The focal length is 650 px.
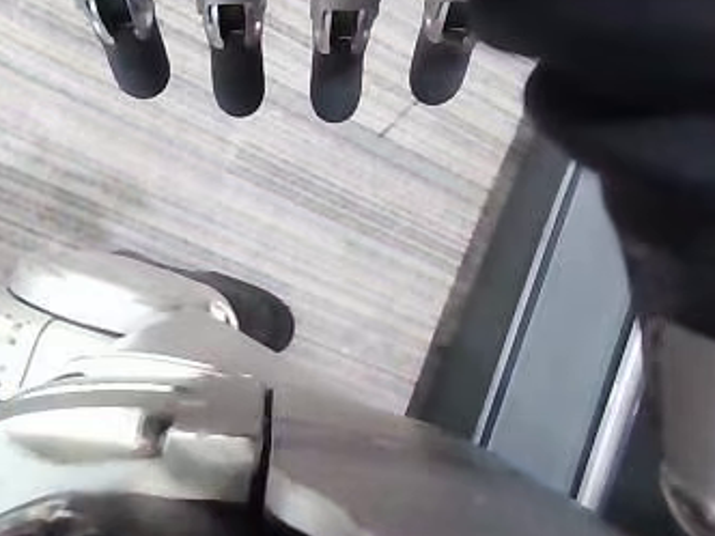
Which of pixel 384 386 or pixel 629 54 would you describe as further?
pixel 384 386

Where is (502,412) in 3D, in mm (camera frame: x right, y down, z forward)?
(115, 115, 532)

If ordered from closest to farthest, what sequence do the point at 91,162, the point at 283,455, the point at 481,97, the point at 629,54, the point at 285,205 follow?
the point at 629,54 → the point at 283,455 → the point at 91,162 → the point at 285,205 → the point at 481,97

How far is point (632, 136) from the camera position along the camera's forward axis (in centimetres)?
6.5

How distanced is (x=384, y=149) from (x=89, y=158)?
0.269m

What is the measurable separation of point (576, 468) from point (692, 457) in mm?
515

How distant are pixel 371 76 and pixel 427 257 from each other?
182mm

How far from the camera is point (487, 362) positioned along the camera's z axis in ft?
1.827

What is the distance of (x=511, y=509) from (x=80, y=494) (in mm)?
70

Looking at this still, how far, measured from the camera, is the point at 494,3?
0.068 m

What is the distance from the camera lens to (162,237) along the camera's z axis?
0.553 m

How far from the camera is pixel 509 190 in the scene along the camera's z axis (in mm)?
675

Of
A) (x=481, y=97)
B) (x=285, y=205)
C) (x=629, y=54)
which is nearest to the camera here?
(x=629, y=54)

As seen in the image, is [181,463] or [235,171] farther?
[235,171]

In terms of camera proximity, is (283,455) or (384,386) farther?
(384,386)

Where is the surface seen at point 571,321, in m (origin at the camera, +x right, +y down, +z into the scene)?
(0.175, 0.044, 0.551)

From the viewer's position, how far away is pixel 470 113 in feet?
2.175

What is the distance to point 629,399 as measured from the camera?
1.840ft

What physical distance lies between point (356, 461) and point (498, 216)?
0.591 metres

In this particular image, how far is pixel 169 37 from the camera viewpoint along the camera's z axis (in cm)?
55.4

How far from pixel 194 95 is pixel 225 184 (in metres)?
0.081

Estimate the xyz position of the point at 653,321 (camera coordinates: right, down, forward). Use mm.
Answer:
(35, 6, 81)

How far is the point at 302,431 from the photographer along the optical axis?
11.5 cm
